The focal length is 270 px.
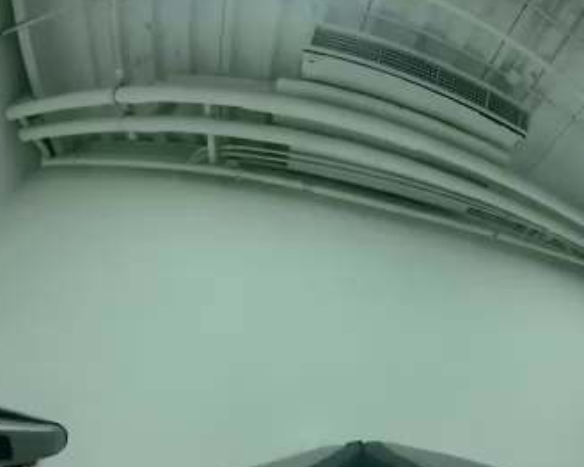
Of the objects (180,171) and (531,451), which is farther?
(180,171)

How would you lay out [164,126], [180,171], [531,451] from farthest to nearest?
[180,171] > [164,126] > [531,451]

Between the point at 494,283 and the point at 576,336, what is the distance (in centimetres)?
86.2

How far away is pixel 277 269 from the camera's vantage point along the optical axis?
4.378 feet

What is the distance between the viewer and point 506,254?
5.349 feet

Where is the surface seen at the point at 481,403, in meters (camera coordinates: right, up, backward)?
(0.877, -0.777, -0.874)

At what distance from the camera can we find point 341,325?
1.136 meters

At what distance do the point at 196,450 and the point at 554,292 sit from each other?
2.538 m

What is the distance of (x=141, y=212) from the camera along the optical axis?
1551 mm

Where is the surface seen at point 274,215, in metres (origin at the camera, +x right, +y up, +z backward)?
(-0.102, 0.102, -1.591)

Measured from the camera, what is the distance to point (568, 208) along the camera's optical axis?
1315 millimetres

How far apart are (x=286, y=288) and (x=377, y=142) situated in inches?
37.90

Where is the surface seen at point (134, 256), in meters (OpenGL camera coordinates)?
(-0.803, -0.084, -1.341)

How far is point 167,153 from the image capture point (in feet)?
6.524

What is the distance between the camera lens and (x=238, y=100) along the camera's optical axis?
54.93 inches

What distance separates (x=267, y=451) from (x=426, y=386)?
29.11 inches

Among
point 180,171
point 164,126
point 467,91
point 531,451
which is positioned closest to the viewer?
point 531,451

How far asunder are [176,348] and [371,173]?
1.436 m

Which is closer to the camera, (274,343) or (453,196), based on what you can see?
(274,343)

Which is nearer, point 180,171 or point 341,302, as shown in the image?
point 341,302

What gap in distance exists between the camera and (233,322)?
3.677ft

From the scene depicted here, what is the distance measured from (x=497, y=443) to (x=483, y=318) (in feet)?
2.308

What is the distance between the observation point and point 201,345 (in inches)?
41.12
